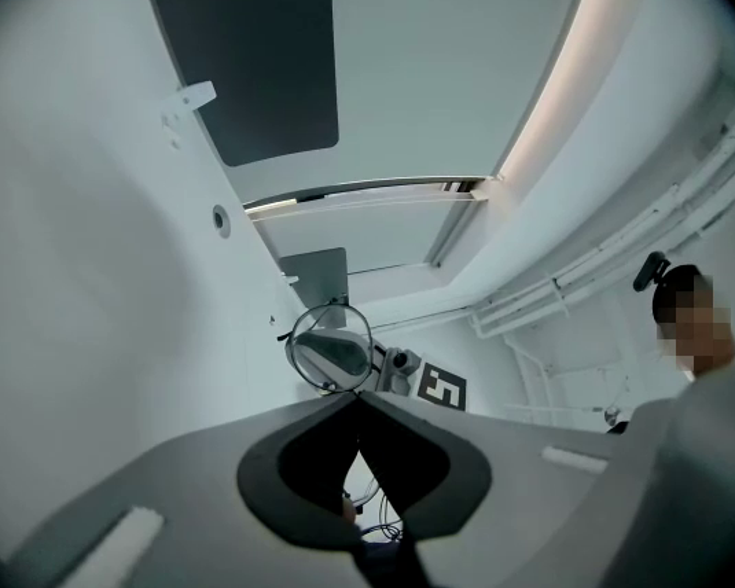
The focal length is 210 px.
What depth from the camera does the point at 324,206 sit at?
2.580 ft

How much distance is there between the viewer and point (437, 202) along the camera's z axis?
88.2 cm

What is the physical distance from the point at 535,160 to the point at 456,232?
57.1 centimetres

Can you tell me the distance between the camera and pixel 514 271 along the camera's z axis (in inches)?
54.59

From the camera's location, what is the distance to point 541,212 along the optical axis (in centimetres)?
75.8

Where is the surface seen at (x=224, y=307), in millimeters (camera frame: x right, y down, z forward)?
(-250, 23, 320)

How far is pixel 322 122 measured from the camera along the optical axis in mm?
308

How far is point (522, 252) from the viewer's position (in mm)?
1109

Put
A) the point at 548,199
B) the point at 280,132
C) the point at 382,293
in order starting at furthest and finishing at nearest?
the point at 382,293
the point at 548,199
the point at 280,132

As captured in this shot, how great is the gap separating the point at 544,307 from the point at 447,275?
918 mm

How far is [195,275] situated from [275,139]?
0.278 meters

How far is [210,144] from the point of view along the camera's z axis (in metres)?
0.282

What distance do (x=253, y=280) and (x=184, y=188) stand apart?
0.275 metres

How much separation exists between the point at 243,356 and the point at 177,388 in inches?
7.21

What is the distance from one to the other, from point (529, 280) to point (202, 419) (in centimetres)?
202.2

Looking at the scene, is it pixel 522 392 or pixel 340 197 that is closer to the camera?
pixel 340 197

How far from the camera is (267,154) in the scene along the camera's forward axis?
0.333m

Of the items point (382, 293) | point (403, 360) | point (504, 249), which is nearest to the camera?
point (403, 360)

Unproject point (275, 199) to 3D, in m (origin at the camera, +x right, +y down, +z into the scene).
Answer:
(-0.335, -0.345, 0.683)

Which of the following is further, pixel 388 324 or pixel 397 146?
pixel 388 324

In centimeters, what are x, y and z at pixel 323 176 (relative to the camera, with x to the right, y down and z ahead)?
(-13.8, -37.4, 60.0)

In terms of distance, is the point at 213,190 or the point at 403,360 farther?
the point at 213,190

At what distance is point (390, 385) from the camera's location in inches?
8.15
